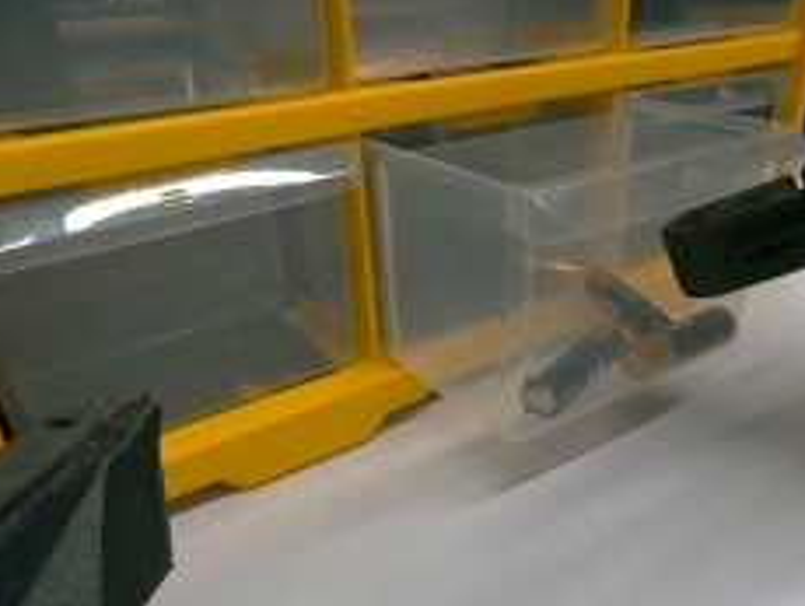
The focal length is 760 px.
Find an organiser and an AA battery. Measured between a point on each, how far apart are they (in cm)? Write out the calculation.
Organiser: at (544, 317), depth: about 21.8 cm
AA battery: at (554, 390), depth: about 23.3 cm
Gap across the image: about 2.2 cm
Depth gap = 23.3 - 21.8 = 1.5 cm
Total distance = sqrt(gap across the image^2 + depth gap^2) = sqrt(2.2^2 + 1.5^2) = 2.7 cm
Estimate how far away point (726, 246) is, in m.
0.219
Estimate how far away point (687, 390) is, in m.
0.312
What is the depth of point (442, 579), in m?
0.222
